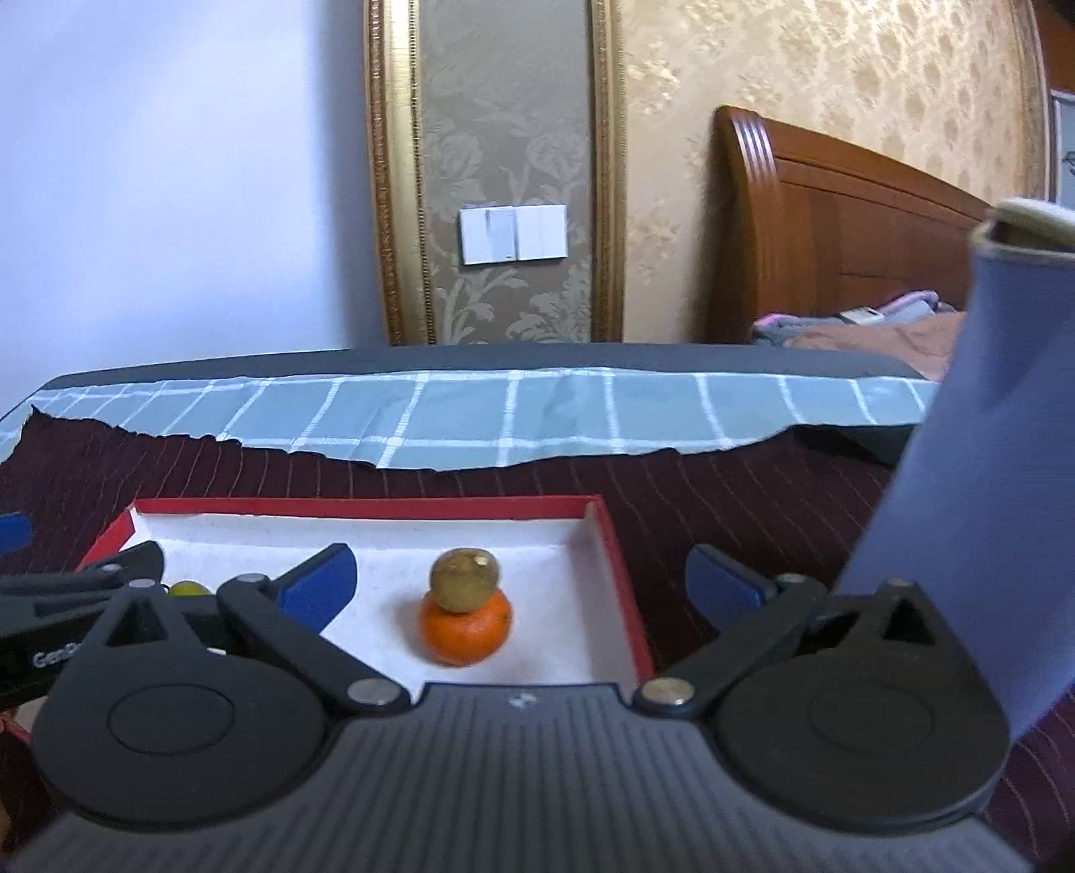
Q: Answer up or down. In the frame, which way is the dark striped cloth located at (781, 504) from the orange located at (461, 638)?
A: up
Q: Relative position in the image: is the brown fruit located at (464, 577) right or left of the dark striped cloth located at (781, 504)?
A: left
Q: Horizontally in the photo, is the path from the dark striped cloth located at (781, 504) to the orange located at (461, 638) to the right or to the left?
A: left
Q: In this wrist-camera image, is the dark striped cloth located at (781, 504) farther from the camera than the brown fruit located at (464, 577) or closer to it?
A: farther
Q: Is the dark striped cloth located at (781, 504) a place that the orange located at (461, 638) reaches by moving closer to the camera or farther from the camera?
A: farther
